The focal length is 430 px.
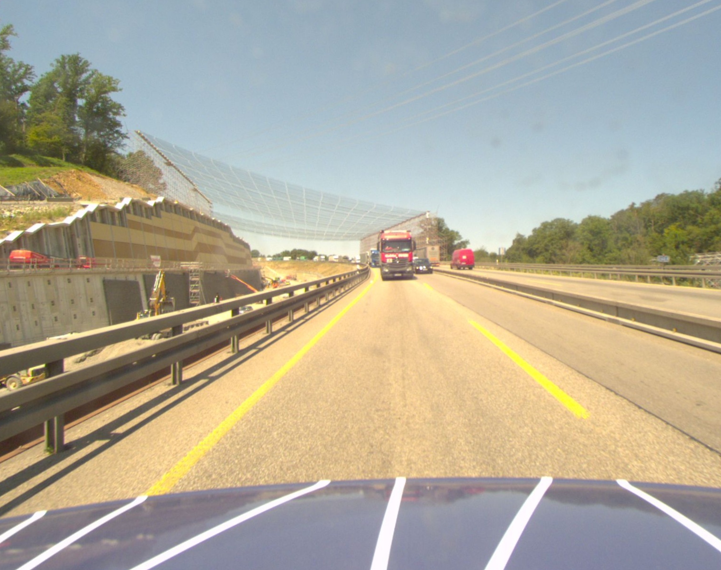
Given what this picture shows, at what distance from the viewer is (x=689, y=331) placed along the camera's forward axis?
21.7 feet

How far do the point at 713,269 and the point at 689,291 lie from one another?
164 centimetres

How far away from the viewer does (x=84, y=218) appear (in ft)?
199

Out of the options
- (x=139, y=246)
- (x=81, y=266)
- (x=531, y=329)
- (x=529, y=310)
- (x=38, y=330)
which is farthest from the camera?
(x=139, y=246)

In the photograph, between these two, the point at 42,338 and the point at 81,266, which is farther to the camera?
the point at 81,266

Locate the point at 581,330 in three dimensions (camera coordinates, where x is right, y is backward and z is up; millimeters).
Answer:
(4988, -9170, -1016)

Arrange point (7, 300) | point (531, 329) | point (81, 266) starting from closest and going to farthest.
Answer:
point (531, 329)
point (7, 300)
point (81, 266)

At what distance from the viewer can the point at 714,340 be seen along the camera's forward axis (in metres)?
6.10

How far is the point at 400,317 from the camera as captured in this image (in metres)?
12.6

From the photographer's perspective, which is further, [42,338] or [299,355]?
[42,338]

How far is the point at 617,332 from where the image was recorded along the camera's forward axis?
28.7ft

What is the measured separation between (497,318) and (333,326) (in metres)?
4.41

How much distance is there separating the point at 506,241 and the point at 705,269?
34.0 metres

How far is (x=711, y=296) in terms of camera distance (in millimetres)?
13921

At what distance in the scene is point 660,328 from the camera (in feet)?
24.3

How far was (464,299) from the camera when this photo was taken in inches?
674

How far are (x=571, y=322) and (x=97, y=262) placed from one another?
211 ft

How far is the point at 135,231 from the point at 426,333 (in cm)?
7333

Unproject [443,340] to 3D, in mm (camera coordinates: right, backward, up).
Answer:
(1795, -8797, -1127)

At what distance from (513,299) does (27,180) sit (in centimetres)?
7861

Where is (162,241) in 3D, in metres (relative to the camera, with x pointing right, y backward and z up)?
(-35.39, -82.90, 8.09)

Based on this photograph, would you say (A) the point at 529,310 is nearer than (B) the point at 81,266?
Yes

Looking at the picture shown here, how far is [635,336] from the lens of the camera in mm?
8209
